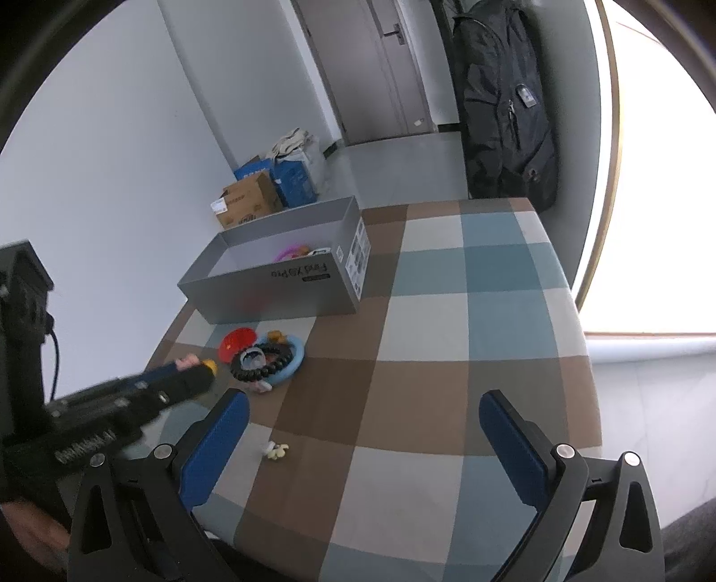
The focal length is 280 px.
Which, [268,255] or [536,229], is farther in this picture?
[268,255]

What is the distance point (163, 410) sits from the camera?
0.108 meters

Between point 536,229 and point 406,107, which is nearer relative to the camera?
point 536,229

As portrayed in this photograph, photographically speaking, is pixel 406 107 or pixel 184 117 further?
pixel 406 107

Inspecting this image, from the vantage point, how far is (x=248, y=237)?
29.4 centimetres

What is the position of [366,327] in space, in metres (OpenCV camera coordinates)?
(0.000, 0.012, 0.213)

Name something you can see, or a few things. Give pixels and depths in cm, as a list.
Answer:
- small pale yellow trinket (277, 450): 15.3 cm

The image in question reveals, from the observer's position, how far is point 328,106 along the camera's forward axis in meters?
1.945

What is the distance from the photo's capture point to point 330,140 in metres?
2.140

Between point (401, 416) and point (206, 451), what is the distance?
11.6 cm

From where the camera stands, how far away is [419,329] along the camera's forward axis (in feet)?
0.646

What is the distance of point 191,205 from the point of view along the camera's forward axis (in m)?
0.972

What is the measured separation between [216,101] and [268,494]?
1639 millimetres

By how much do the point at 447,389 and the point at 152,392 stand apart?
0.548 feet

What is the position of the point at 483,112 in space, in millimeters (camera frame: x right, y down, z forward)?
(184, -310, 318)

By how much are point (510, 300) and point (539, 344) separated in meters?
0.045

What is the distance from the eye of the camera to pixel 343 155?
81.48 inches

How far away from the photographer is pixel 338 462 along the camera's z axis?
14.6cm
